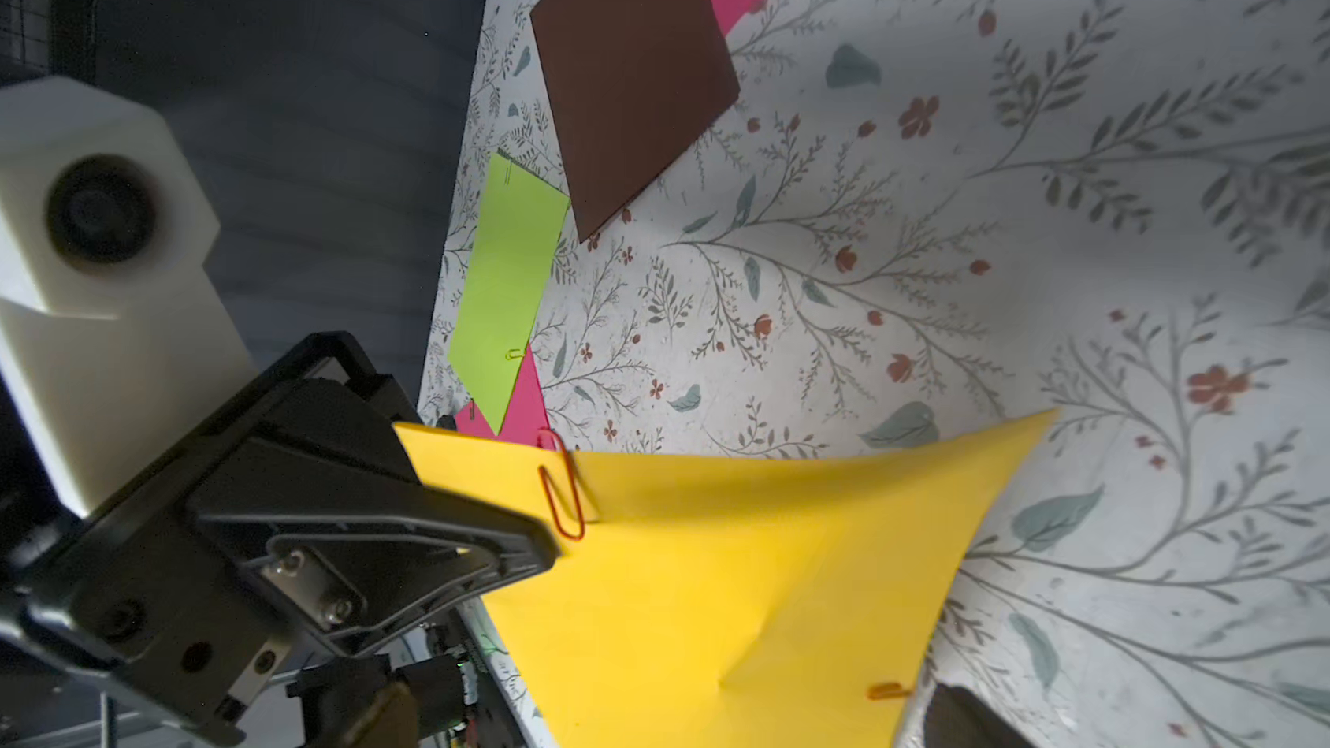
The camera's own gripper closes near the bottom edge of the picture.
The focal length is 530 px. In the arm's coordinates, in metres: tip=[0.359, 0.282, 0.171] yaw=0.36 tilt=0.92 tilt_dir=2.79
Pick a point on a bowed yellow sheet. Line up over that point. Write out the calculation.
Bowed yellow sheet: at (744, 595)
Going straight down, the gripper lands at: (970, 581)
Gap right in the image ~ -0.022 m
Gap up in the image ~ 0.008 m (measured parallel to the ground, though from here the point appears below the landing spot)
Image right, in the arm's axes = (cos(yaw), sin(yaw)) = (cos(0.36), sin(0.36)) = (0.936, 0.352)
Image up, in the arm's axes = (-sin(yaw), cos(yaw)) = (-0.352, 0.936)
Move = gap right * image right + gap up * image up = -0.022 * (0.936, 0.352) + 0.008 * (-0.352, 0.936) = (-0.023, 0.000) m
New position = tip + move = (0.359, 0.282) + (-0.023, 0.000) = (0.336, 0.282) m
Distance to move = sqrt((-0.023)**2 + 0.000**2) = 0.023 m
Already lined up (within 0.02 m)? 0.023 >= 0.02, so no
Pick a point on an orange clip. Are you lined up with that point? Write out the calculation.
Orange clip: at (577, 496)
Going straight down, the gripper lands at: (970, 581)
Gap right in the image ~ -0.039 m
Gap up in the image ~ 0.034 m
Image right, in the arm's axes = (cos(yaw), sin(yaw)) = (cos(0.36), sin(0.36)) = (0.936, 0.352)
Image up, in the arm's axes = (-sin(yaw), cos(yaw)) = (-0.352, 0.936)
Move = gap right * image right + gap up * image up = -0.039 * (0.936, 0.352) + 0.034 * (-0.352, 0.936) = (-0.048, 0.018) m
New position = tip + move = (0.359, 0.282) + (-0.048, 0.018) = (0.311, 0.300) m
Distance to move = sqrt((-0.048)**2 + 0.018**2) = 0.051 m
Lined up (within 0.02 m)? 0.051 >= 0.02, so no
